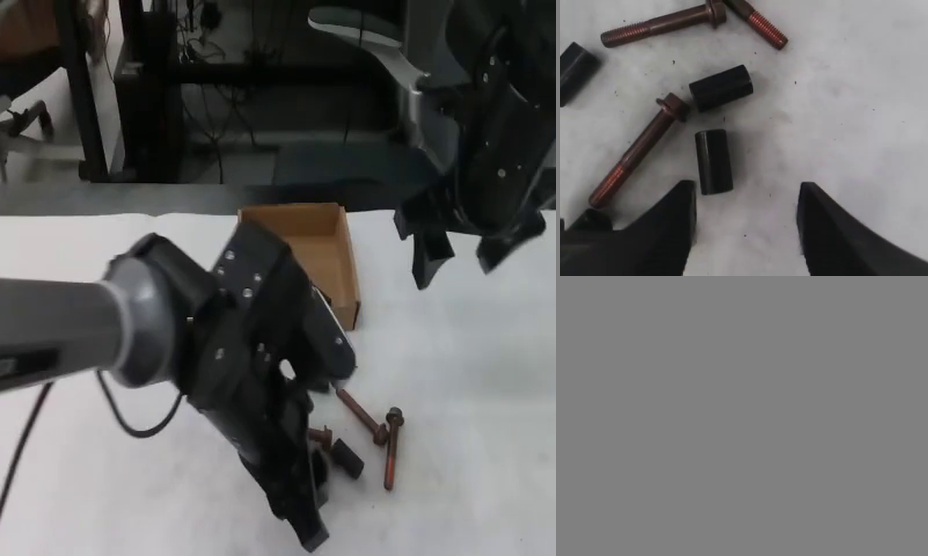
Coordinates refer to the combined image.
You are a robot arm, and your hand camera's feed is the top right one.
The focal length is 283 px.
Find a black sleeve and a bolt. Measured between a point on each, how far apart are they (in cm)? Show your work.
Black sleeve: at (713, 161), depth ≈ 15.6 cm
Bolt: at (638, 152), depth ≈ 15.9 cm
Offset in the image plane ≈ 4.3 cm
Depth offset = 15.9 - 15.6 = 0.3 cm
Straight-line distance = √(offset in the image plane² + depth offset²) = √(4.3² + 0.3²) = 4.3 cm
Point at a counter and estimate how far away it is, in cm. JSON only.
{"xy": [847, 115], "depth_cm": 17.6}
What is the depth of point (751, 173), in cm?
17.0
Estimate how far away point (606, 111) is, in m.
0.173
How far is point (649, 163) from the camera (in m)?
0.169
